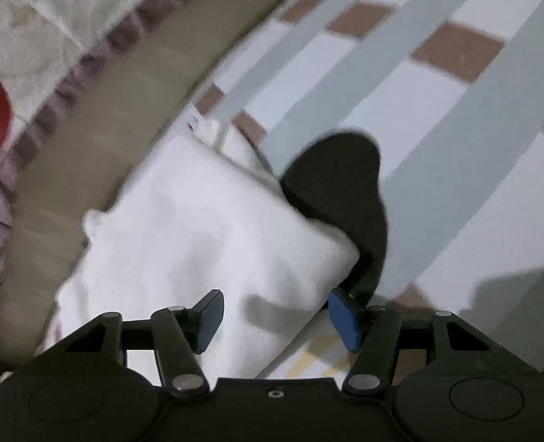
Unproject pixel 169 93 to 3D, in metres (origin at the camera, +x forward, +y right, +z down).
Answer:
(0.466, -0.176, -0.220)

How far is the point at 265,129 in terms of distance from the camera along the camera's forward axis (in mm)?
292

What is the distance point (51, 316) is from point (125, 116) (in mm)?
580

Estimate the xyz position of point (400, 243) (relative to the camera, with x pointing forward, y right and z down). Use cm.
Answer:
(17.3, 7.9, 1.3)

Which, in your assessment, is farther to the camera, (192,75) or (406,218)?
(192,75)

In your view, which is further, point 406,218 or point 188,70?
point 188,70

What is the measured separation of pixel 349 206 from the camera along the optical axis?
0.671 feet

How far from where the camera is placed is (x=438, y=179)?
0.171 m

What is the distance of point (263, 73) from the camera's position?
340 mm

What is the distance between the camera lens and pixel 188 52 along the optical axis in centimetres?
43.3

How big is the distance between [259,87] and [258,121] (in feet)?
0.196

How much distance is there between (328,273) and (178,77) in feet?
1.427

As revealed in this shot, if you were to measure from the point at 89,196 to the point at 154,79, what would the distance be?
256 millimetres

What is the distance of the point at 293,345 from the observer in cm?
19.0

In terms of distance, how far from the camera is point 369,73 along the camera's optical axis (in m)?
0.235

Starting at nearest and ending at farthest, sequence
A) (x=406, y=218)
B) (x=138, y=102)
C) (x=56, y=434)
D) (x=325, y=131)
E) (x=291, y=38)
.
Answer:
(x=56, y=434), (x=406, y=218), (x=325, y=131), (x=291, y=38), (x=138, y=102)

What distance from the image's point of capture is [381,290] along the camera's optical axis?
170mm

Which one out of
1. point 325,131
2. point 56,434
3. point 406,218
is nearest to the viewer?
point 56,434

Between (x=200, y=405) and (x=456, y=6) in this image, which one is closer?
(x=200, y=405)

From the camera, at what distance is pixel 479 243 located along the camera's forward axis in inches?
5.59

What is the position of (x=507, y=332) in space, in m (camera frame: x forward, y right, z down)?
(0.114, 0.124, 0.058)

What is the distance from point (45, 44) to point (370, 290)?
53.4 cm

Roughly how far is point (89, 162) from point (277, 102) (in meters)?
0.381
